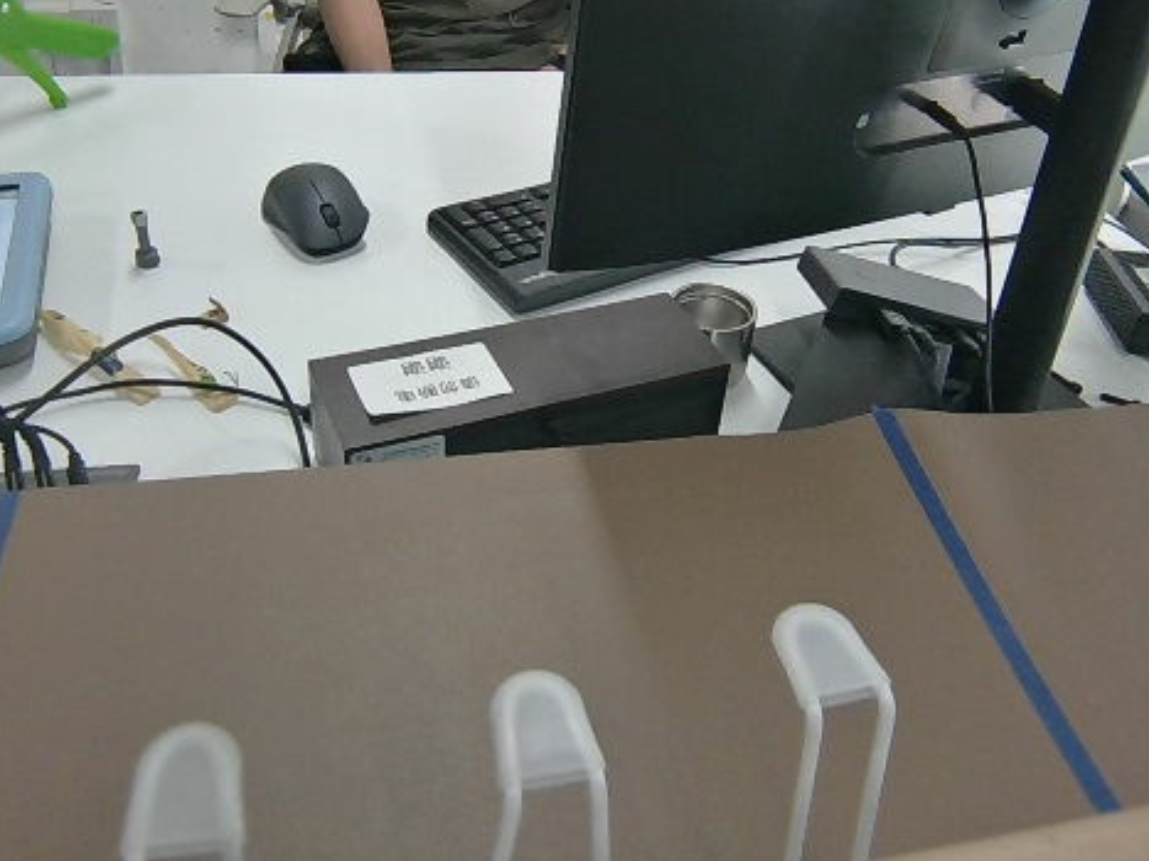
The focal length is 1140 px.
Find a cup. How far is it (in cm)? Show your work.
Position in the image: (724, 313)
Endpoints: (701, 283), (749, 354)
Size in pixels = √((749 − 701)² + (354 − 283)²) = 86 px
Actual size ≈ 5.8 cm
Distance = focal length × actual size ÷ size in pixels = 1140 × 5.8 ÷ 86 = 76.9 cm
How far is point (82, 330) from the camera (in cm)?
71.5
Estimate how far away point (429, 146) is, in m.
1.00
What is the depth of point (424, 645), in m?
0.43
